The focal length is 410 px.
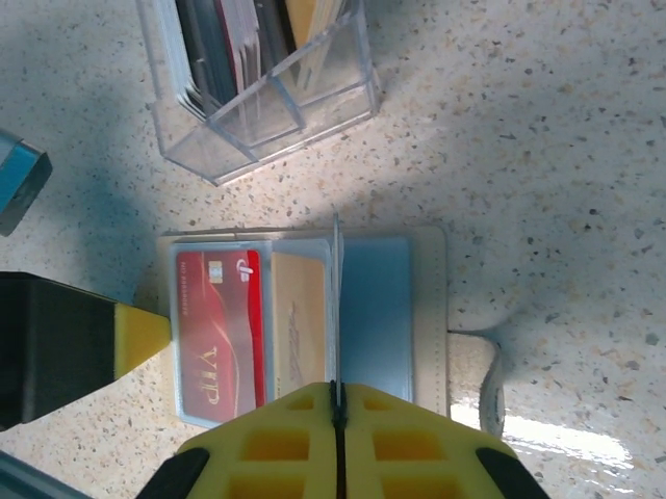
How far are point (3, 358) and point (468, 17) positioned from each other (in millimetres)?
225

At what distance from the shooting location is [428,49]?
15.6cm

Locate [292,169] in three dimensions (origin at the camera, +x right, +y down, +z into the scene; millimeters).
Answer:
(-19, -39, 188)

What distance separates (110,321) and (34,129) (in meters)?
0.192

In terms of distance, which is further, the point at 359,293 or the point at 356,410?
the point at 359,293

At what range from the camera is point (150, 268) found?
23.7 cm

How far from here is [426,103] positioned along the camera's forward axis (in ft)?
0.516

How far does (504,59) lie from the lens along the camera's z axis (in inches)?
5.66

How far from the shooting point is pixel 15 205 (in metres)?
0.192

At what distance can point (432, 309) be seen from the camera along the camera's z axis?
0.527 feet

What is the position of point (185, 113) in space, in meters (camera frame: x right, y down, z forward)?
(-0.058, -0.054, 0.157)

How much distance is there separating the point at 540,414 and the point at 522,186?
8.1 centimetres

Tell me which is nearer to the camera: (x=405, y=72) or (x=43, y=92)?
(x=405, y=72)

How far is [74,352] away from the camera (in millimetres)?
177

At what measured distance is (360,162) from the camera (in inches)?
6.76

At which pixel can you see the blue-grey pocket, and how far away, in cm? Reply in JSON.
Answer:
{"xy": [377, 306], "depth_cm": 16.8}

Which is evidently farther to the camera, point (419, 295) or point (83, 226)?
point (83, 226)

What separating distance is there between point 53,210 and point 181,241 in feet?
0.420

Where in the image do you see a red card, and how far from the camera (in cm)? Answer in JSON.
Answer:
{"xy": [216, 323], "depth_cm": 20.0}

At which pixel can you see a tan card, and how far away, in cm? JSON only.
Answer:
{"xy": [299, 323], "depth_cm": 17.8}

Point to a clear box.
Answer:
[282, 136]
